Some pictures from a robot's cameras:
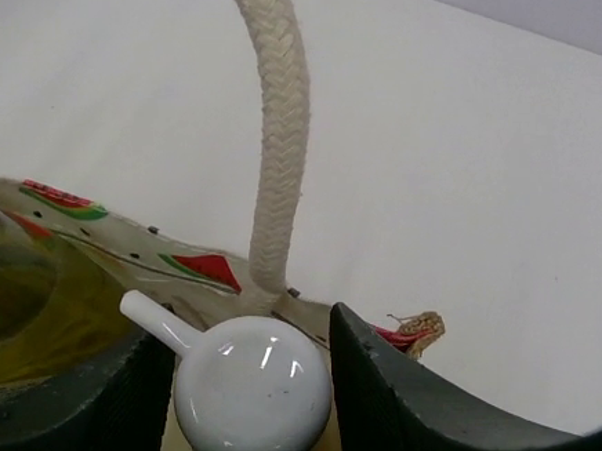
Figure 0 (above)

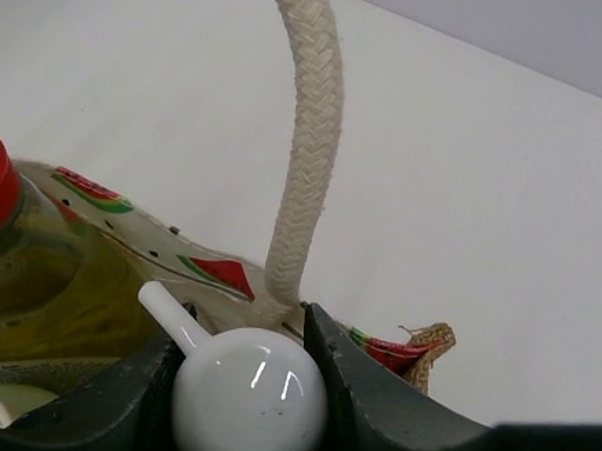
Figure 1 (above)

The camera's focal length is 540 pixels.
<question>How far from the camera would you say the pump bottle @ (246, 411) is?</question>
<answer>approximately 3.8 inches</answer>
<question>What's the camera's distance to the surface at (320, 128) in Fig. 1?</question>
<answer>approximately 4.6 inches</answer>
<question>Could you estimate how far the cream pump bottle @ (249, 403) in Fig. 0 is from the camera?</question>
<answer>approximately 4.0 inches</answer>
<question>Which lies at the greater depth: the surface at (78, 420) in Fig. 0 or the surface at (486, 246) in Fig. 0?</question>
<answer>the surface at (486, 246) in Fig. 0</answer>
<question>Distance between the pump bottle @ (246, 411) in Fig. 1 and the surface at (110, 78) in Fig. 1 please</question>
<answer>approximately 14.6 inches</answer>
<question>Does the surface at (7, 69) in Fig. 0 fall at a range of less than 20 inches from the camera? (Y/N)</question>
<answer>Y</answer>
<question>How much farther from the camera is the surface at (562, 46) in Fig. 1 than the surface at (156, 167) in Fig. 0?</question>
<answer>4.4 inches</answer>
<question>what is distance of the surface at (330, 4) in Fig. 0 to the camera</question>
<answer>approximately 18.6 inches</answer>
